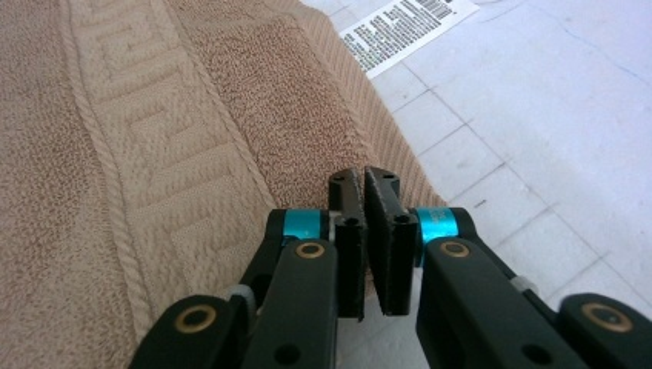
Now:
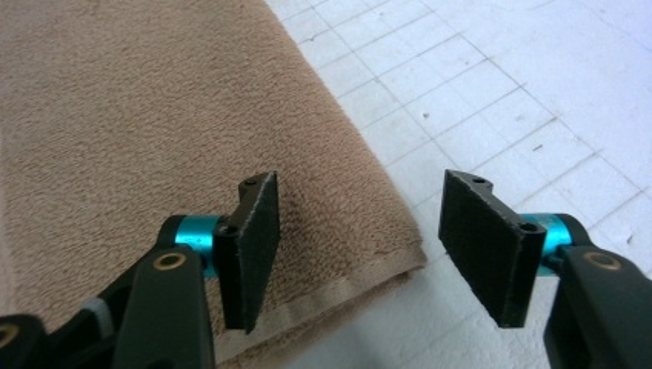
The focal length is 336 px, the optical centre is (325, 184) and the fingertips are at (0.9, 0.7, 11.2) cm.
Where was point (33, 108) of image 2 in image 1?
out of view
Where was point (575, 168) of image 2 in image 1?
[523, 228]
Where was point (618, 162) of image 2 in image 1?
[575, 219]
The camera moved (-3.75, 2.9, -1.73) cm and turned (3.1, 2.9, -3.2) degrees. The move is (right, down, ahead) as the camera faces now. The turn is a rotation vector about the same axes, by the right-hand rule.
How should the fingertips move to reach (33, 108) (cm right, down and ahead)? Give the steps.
Same point in image 1: out of view, so can't triangulate
Depth by eye ≈ 16.4 cm
Right of the camera ≈ -14.5 cm
Down from the camera ≈ -3.7 cm
Offset = (right, down, depth) - fingertips = (-14.5, -3.7, 16.4) - (0.9, 0.7, 11.2) = (-15.4, -4.4, 5.2) cm
Between the fingers? no
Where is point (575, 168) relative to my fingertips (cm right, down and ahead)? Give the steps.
Same point in image 1: (523, 228)
Lens distortion: small
With the camera's turn undone = (523, 228) rotated by (-3.1, -2.9, 3.2) degrees = (499, 256)
Disparity in y = 256 - 168 = 88 px
Pixels from centre = 256 - 184 = 72 px
Depth = (focal length · move down - pixels from centre · move ahead) / disparity = (336 · 2.9 - 72 · (-1.73)) / 88 = (974.4 - (-124.56)) / 88 = 1098.96 / 88 = 12.5 cm
Right of the camera = (x - centre x) · depth / focal length = (575 - 325) · 12.5 / 336 = 9.3 cm
Down from the camera = (y - centre y) · depth / focal length = (168 - 184) · 12.5 / 336 = -0.6 cm
Offset = (right, down, depth) - fingertips = (9.3, -0.6, 12.5) - (0.9, 0.7, 11.2) = (8.4, -1.3, 1.3) cm
Between the fingers? no
